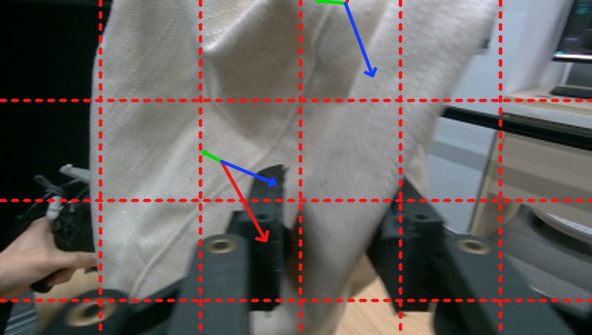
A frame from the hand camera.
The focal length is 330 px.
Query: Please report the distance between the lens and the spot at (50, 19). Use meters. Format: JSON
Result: {"result_m": 0.886}
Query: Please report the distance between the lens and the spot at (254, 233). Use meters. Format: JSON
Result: {"result_m": 0.077}
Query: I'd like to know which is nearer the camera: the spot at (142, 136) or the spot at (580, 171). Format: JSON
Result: {"result": "spot at (142, 136)"}
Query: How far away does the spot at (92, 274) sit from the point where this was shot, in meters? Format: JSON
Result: {"result_m": 0.496}
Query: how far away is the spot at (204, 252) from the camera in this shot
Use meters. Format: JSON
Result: {"result_m": 0.068}
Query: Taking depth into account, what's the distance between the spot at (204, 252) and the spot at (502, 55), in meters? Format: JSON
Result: {"result_m": 1.663}
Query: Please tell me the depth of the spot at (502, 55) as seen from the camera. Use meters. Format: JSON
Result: {"result_m": 1.385}
